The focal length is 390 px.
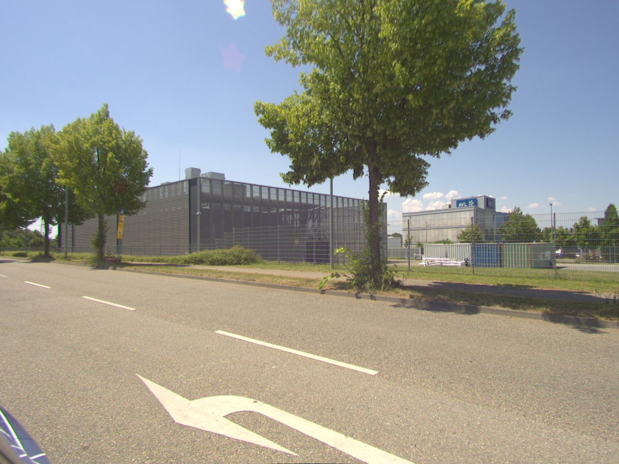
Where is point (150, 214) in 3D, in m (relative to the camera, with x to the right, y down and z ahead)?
(-17.27, -1.88, 42.10)

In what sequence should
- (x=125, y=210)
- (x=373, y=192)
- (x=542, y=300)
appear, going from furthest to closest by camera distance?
(x=125, y=210) > (x=373, y=192) > (x=542, y=300)

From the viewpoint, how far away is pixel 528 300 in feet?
24.4

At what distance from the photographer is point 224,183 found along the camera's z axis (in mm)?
38234

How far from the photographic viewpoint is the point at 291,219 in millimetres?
44974

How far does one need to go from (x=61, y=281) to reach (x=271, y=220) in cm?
2905

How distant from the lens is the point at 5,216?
42.3 m

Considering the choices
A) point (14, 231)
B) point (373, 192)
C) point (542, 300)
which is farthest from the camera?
point (14, 231)

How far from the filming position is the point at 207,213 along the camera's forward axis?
36.6 meters

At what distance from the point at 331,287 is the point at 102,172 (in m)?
16.9

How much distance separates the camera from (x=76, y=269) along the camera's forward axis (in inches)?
791

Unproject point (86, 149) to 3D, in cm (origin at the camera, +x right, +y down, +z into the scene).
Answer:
(-1113, -401, 1938)

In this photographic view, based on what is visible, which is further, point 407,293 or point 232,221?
point 232,221

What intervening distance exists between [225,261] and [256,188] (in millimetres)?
21188

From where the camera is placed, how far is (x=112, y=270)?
18258 mm

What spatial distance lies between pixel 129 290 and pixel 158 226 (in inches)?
1261

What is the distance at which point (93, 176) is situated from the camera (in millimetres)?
19995

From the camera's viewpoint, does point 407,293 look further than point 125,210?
No

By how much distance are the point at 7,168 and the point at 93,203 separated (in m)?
11.4

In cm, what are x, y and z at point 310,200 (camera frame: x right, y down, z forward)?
(7, -373, 4744)

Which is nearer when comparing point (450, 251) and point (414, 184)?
point (414, 184)

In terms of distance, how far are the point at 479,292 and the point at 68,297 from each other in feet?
33.6

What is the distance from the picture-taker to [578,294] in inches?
350
